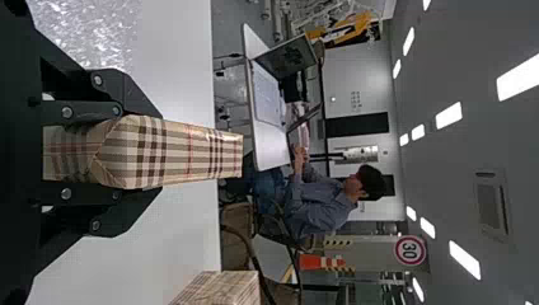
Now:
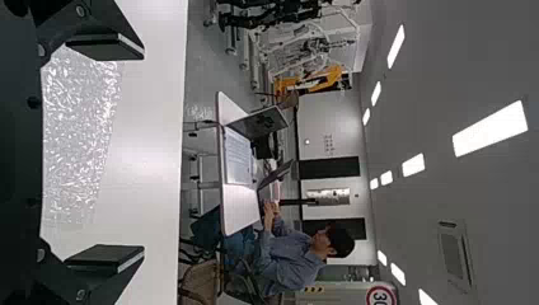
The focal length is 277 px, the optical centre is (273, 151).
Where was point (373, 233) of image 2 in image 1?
[402, 189]
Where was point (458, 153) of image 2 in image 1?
[502, 97]
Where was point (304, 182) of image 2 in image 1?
[330, 140]
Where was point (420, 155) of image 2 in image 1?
[457, 104]
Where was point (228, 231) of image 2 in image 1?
[260, 167]
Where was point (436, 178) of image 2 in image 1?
[475, 127]
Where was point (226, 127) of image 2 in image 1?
[254, 61]
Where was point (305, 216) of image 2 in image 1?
[332, 175]
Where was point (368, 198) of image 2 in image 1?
[397, 155]
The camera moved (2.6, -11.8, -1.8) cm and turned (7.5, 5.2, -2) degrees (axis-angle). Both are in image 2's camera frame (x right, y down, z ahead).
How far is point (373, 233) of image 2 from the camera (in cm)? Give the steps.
Same point in image 1: (402, 189)
Lens distortion: small
Without the rotation = (402, 189) rotated by (-7.5, -5.2, 2) degrees = (374, 229)
Disparity in y = 229 - 233 = -4 px, too small to triangulate
Estimated depth: about 711.8 cm
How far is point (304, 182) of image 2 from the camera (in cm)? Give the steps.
Same point in image 1: (330, 140)
Lens distortion: small
Without the rotation = (330, 140) rotated by (-7.5, -5.2, 2) degrees = (304, 178)
Disparity in y = 178 - 182 = -4 px, too small to triangulate
Estimated depth: about 742.6 cm
